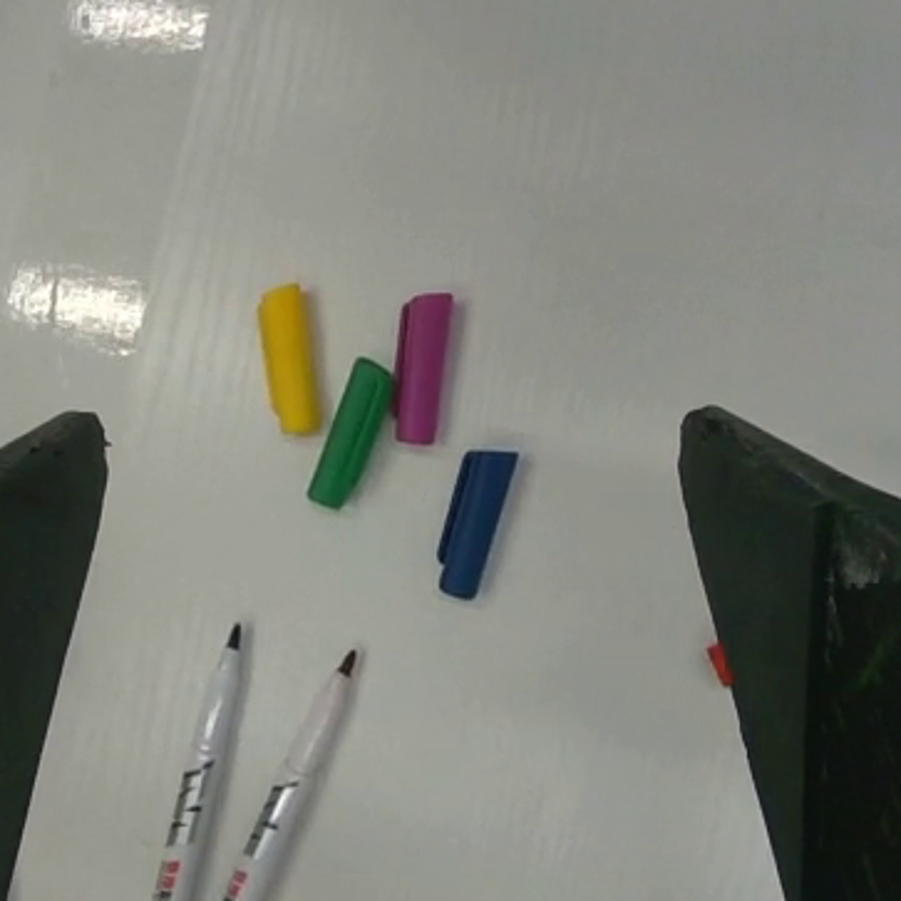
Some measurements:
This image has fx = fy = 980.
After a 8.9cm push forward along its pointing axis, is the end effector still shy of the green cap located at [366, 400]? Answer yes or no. No
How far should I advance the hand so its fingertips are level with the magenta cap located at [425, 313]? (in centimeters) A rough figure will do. I'd say 9cm.
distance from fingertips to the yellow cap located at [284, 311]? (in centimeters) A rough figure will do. I estimate 13cm.
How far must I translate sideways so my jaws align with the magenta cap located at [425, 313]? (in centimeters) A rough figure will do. Best guess: 1cm right.
